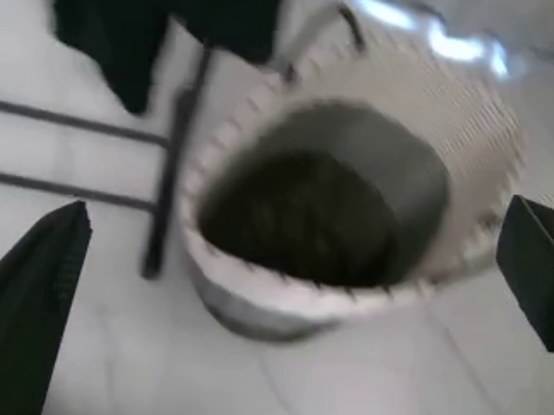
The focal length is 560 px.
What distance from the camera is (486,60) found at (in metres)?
1.49

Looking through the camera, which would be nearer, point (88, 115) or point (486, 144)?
point (486, 144)

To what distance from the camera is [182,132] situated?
1.10m

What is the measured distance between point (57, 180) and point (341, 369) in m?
0.64

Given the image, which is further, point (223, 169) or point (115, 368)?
point (115, 368)

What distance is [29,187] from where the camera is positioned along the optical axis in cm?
99.5

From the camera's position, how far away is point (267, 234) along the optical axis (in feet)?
3.61

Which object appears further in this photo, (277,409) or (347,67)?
(277,409)

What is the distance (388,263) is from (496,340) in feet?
1.31

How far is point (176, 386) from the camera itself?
95.1 cm

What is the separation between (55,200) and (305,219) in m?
0.48

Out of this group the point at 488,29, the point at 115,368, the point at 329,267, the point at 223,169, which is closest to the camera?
the point at 223,169

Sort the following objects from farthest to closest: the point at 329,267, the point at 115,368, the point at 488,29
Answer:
the point at 488,29 → the point at 329,267 → the point at 115,368

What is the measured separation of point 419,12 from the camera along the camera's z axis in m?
1.45

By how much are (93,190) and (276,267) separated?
0.38 meters

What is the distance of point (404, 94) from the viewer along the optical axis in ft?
2.84

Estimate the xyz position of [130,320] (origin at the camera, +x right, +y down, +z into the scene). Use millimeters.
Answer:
(-261, 201, 969)

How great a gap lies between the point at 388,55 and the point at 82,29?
41.7 cm

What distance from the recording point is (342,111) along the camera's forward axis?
2.983 feet

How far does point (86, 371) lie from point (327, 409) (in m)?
0.44

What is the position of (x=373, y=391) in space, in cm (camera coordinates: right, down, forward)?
(18.5, 35.7, 106.4)

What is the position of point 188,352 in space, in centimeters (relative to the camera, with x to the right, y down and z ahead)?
(-15.9, 26.1, 97.7)

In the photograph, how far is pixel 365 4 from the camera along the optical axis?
1414 millimetres
